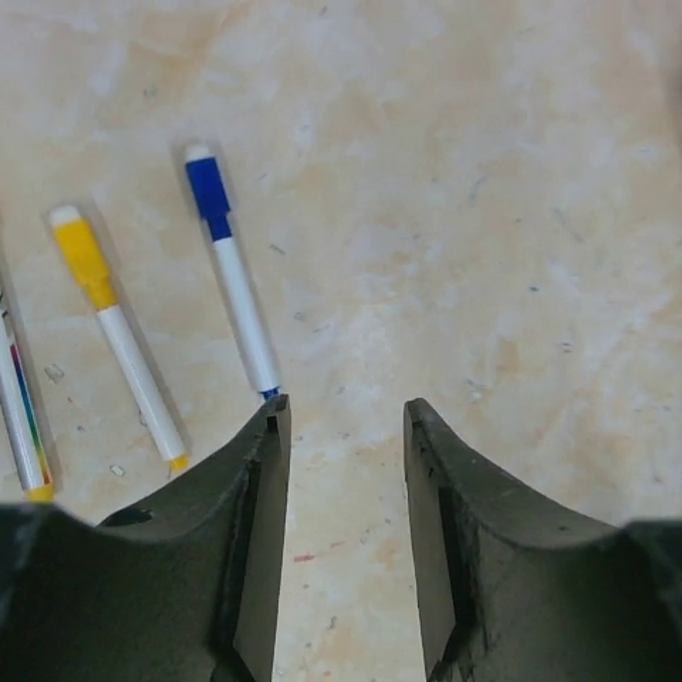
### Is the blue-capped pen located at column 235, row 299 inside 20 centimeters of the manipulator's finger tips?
Yep

